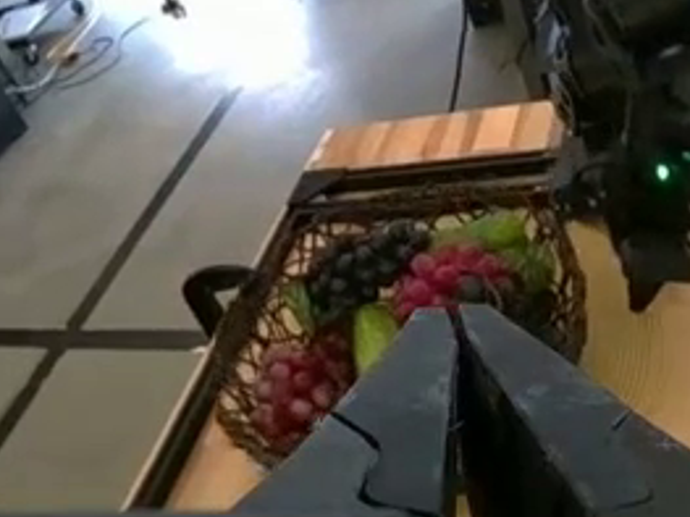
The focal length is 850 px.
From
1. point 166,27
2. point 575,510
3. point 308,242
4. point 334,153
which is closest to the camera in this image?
point 575,510

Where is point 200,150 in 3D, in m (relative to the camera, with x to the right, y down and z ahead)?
(-0.521, -0.392, 3.077)

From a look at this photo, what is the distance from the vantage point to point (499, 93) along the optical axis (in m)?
2.637

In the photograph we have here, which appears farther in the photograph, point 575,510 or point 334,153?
point 334,153

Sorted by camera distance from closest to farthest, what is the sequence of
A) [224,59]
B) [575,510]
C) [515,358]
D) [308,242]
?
[575,510] → [515,358] → [308,242] → [224,59]

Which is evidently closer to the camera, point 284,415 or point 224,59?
point 284,415

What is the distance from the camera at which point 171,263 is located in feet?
8.569

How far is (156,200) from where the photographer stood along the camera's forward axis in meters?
2.919

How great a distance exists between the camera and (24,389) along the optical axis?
2.400 metres

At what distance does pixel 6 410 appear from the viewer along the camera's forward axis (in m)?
2.358

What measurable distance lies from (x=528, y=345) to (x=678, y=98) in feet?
1.774

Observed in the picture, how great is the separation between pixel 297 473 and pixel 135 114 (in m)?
3.616

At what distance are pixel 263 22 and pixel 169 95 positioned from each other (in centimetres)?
56.1

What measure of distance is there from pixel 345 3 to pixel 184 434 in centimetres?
302.2

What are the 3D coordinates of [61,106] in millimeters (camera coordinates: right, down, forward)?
(-1285, -694, 3851)

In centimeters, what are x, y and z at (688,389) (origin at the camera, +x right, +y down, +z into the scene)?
(26.5, 10.1, 65.4)

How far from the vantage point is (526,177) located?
0.904 metres

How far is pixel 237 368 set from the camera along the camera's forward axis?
0.833 metres

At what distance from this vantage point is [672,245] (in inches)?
24.06

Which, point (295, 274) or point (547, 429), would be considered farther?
point (295, 274)

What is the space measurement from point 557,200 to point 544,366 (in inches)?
24.13

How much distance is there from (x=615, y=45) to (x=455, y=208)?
32.6 centimetres

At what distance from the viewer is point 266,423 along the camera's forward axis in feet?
2.306
